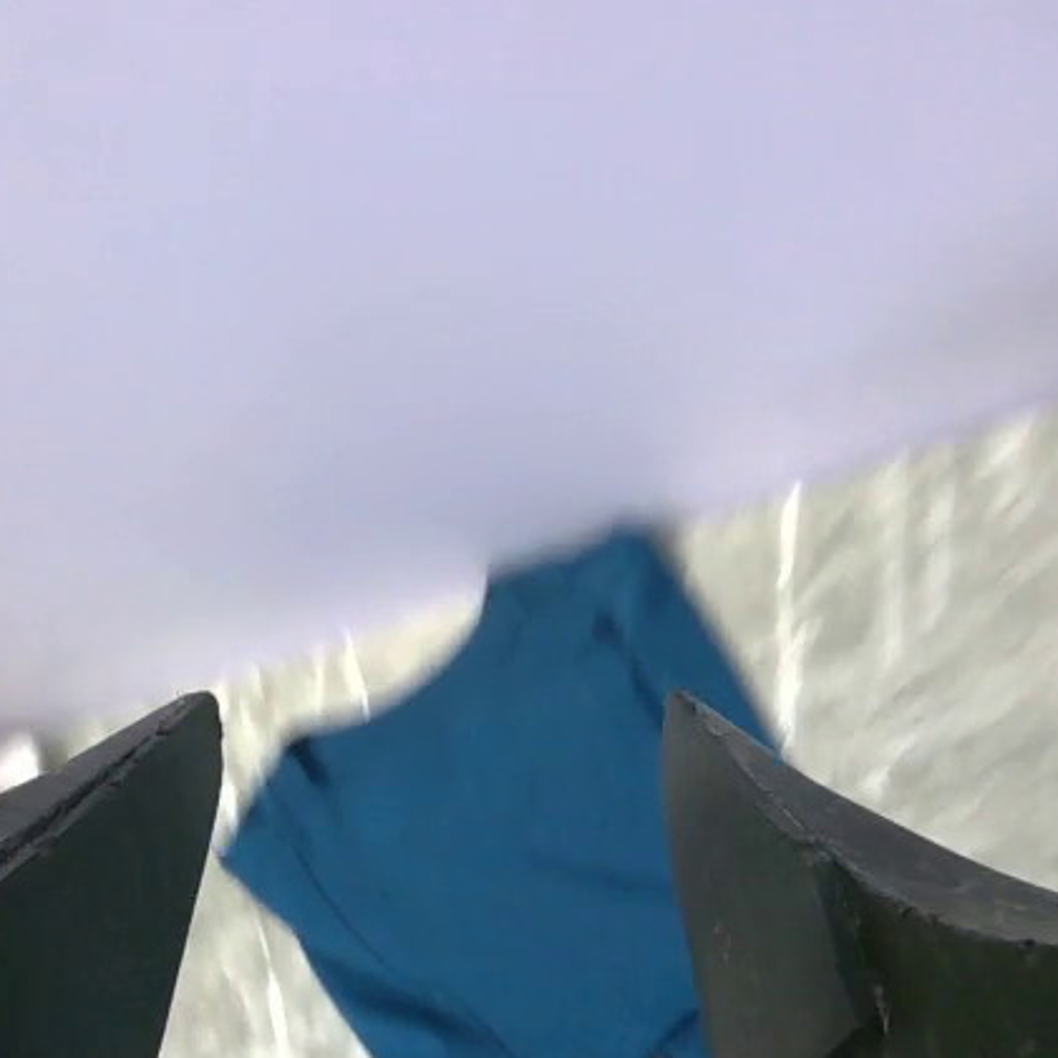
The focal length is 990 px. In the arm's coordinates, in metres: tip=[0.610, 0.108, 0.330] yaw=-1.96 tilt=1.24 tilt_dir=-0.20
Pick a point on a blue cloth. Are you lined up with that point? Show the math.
Blue cloth: pixel (459, 850)
Spot straight below the gripper: (820, 846)
Error right in the image ~ -0.164 m
Error up in the image ~ 0.003 m
Image right, in the arm's axes = (cos(yaw), sin(yaw)) = (cos(-1.96), sin(-1.96)) = (-0.379, -0.925)
Image up, in the arm's axes = (-sin(yaw), cos(yaw)) = (0.925, -0.379)
Move = error right * image right + error up * image up = -0.164 * (-0.379, -0.925) + 0.003 * (0.925, -0.379) = (0.065, 0.151) m
Target = tip + move = (0.610, 0.108) + (0.065, 0.151) = (0.675, 0.259) m
Distance to move = sqrt(0.065**2 + 0.151**2) = 0.164 m
Lined up (within 0.02 m)? 0.164 >= 0.02, so no
